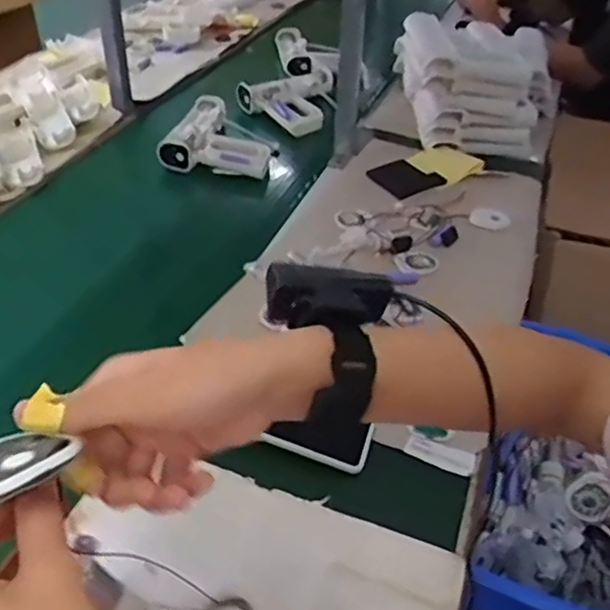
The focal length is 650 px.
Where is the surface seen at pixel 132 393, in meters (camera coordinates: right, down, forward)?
(-0.081, 0.042, 0.306)

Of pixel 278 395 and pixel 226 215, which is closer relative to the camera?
pixel 278 395

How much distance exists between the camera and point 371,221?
953mm

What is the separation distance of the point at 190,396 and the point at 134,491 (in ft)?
0.173

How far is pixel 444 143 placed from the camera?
3.710 ft

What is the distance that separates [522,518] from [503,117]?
63.7cm

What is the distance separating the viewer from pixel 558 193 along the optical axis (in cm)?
148.0

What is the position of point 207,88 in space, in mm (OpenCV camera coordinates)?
(-197, -438, 1322)

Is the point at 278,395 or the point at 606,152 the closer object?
the point at 278,395

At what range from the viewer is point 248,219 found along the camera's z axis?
3.987 ft

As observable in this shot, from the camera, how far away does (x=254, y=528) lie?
0.568 meters

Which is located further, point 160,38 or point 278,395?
point 160,38

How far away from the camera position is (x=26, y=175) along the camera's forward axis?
3.394 feet

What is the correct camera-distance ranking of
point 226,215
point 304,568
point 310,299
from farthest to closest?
1. point 226,215
2. point 304,568
3. point 310,299

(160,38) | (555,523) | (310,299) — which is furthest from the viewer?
(160,38)

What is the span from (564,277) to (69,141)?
84.2cm

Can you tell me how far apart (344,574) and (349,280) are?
1.009 ft

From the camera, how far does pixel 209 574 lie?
0.533 metres

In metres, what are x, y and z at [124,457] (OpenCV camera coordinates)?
(-0.093, 0.078, 0.335)

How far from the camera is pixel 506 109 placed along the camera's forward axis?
3.434ft

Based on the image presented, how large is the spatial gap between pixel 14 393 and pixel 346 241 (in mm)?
623

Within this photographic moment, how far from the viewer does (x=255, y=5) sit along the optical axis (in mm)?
1893

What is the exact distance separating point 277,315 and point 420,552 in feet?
1.003
